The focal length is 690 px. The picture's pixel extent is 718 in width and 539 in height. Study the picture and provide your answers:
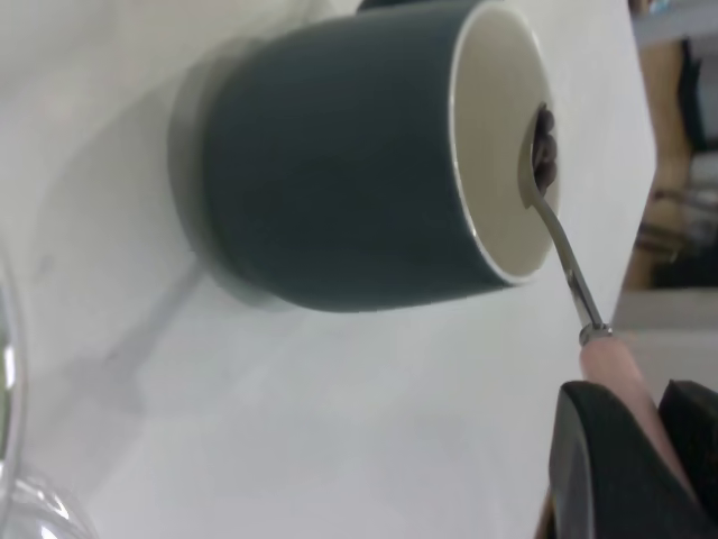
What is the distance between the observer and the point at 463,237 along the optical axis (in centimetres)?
17.2

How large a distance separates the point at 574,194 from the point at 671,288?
5.902 feet

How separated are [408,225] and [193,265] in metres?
0.077

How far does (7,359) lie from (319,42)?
116 millimetres

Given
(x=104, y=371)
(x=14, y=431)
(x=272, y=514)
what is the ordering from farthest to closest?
(x=272, y=514) > (x=104, y=371) > (x=14, y=431)

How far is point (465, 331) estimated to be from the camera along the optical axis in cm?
36.3

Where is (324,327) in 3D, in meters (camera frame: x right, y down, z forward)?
(-0.016, 0.019, 0.267)

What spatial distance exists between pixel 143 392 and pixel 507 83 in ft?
0.451

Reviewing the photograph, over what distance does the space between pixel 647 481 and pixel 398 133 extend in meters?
0.108

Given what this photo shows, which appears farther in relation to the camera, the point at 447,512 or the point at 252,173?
the point at 447,512

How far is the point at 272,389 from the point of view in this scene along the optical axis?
0.241 meters

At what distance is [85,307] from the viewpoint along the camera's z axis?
0.606 feet

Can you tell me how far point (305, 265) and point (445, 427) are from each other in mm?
173

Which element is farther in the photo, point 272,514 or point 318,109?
point 272,514

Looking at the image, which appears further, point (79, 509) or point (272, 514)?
point (272, 514)

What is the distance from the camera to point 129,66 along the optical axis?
7.87 inches

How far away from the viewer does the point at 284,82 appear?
19.3cm

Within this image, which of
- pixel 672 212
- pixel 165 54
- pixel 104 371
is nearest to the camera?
pixel 104 371

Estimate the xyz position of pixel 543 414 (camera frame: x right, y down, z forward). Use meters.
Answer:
(0.115, 0.090, 0.450)

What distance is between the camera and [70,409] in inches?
7.05

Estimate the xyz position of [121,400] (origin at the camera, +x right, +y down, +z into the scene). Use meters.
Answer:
(-0.068, 0.034, 0.192)

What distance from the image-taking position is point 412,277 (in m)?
0.189

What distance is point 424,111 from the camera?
166 millimetres
